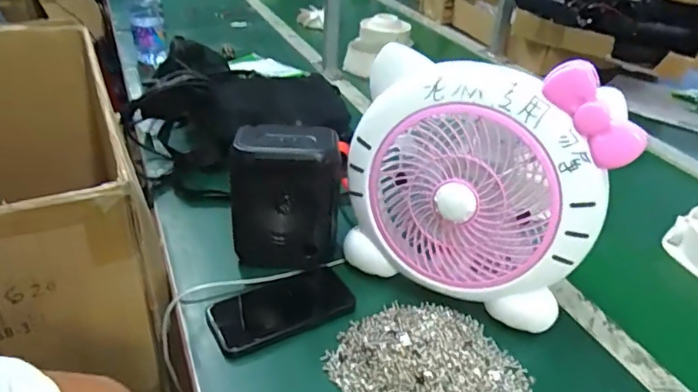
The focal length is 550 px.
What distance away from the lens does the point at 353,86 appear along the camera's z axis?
1.04 m

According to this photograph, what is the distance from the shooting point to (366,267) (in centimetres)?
61.8

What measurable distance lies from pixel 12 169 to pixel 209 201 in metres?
0.38

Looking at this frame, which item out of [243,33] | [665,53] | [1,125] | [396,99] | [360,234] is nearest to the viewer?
[396,99]

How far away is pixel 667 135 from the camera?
3.444 feet

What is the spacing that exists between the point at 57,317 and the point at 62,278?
1.71 inches

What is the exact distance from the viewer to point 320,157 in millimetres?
561

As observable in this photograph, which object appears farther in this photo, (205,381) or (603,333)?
(603,333)

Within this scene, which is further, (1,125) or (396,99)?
(1,125)

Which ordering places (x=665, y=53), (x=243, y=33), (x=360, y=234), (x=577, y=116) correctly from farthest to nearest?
(x=243, y=33) → (x=665, y=53) → (x=360, y=234) → (x=577, y=116)

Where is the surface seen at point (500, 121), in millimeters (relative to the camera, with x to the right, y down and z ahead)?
(139, -69, 503)

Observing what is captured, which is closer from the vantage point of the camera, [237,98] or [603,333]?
[603,333]

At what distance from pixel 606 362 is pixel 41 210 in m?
0.55

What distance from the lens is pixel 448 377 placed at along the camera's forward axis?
494 millimetres

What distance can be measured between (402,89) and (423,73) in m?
0.03

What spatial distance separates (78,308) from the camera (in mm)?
517

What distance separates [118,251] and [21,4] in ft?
3.32

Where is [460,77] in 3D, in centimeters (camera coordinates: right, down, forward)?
(10.2, -10.9, 50.3)

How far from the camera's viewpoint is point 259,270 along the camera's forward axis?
0.61m

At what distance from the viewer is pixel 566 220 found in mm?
501

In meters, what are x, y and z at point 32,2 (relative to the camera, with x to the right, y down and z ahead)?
(-0.712, -0.435, 1.230)

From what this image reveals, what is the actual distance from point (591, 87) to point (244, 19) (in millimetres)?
968

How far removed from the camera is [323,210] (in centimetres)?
59.5
